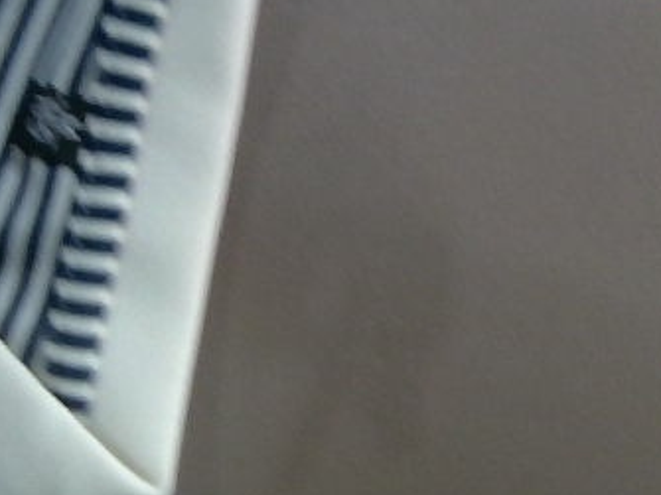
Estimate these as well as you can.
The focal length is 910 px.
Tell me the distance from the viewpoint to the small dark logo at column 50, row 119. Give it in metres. 0.202
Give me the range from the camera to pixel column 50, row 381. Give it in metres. 0.203
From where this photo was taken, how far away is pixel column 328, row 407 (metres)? 0.225
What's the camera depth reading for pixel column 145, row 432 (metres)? 0.209
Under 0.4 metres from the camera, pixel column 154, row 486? yep
